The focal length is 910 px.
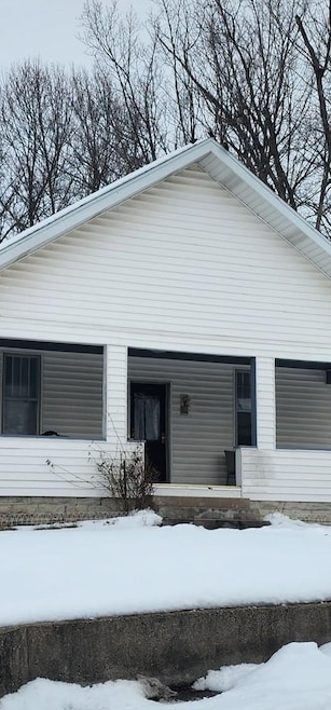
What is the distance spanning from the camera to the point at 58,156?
109 ft

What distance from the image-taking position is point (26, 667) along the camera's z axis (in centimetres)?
534

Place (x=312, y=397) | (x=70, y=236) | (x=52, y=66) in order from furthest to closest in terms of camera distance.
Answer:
(x=52, y=66) > (x=312, y=397) > (x=70, y=236)

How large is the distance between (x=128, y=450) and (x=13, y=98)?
82.0 feet

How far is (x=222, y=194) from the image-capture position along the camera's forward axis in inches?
571

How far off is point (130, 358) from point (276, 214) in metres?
3.55

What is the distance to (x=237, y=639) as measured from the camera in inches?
250

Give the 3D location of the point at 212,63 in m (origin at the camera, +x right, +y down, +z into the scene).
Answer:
(1.40, -8.67, 28.10)

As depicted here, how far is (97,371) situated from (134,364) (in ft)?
2.43

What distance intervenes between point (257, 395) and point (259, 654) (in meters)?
7.81

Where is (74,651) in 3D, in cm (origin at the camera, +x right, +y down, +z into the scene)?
(-57, 187, 559)

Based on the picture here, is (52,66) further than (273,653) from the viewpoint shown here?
Yes

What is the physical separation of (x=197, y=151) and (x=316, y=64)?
1323 cm

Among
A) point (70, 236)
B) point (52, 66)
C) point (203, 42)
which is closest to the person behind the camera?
point (70, 236)

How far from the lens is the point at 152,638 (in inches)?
235

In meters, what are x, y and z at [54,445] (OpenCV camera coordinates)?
(-1.56, 1.27, 12.60)

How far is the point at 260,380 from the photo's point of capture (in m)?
14.1

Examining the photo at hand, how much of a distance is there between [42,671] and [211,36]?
25.4 metres

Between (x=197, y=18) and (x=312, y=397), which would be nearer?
(x=312, y=397)

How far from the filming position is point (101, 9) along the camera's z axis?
3159 centimetres

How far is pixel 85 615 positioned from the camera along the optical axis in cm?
575

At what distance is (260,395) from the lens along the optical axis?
14121mm

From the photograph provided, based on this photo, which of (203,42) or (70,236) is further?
(203,42)
